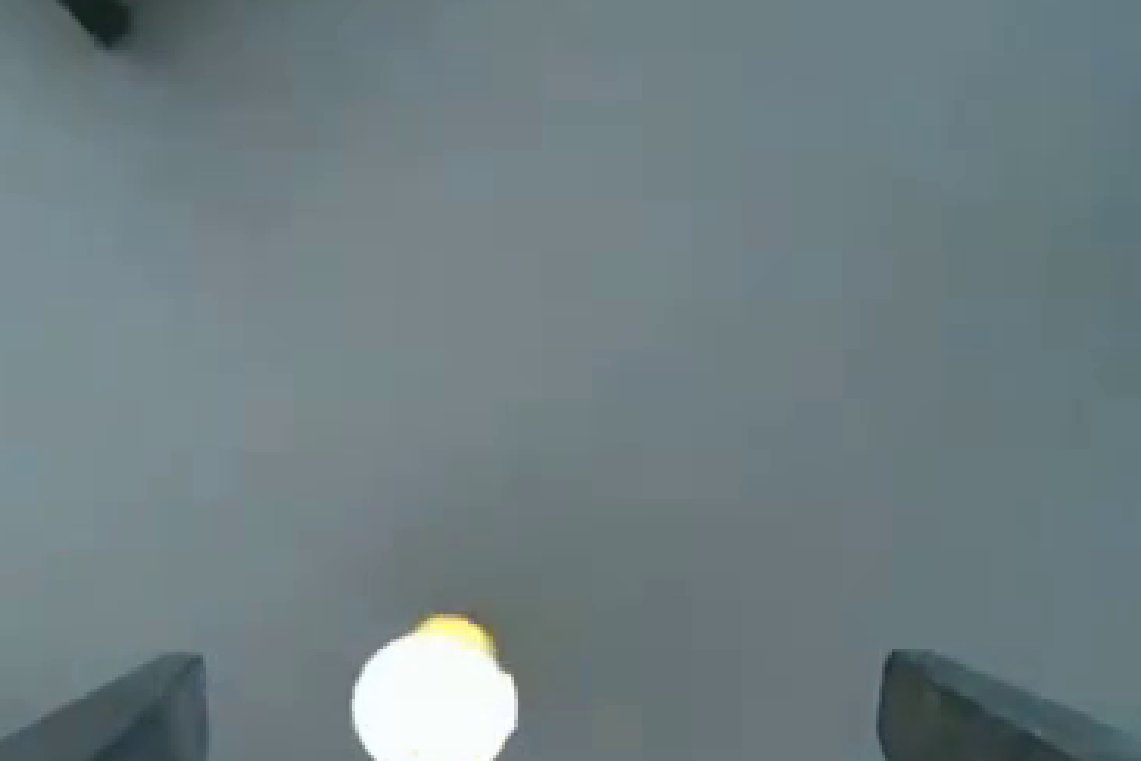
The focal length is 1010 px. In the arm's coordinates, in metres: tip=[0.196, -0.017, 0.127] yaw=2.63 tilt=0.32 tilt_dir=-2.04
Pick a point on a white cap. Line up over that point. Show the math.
White cap: at (438, 709)
Spot straight below the gripper: (502, 579)
Error right in the image ≈ -0.014 m
Error up in the image ≈ -0.018 m
Image right, in the arm's axes = (cos(yaw), sin(yaw)) = (cos(2.63), sin(2.63)) = (-0.872, 0.490)
Image up, in the arm's axes = (-sin(yaw), cos(yaw)) = (-0.490, -0.872)
Move = error right × image right + error up × image up = -0.014 × (-0.872, 0.490) + (-0.018) × (-0.490, -0.872) = (0.021, 0.009) m
Target = tip + move = (0.196, -0.017) + (0.021, 0.009) = (0.217, -0.008) m
Length of the move = √(0.021² + 0.009²) = 0.023 m
Lined up before moving (within 0.02 m)? 0.023 ≥ 0.02, so no
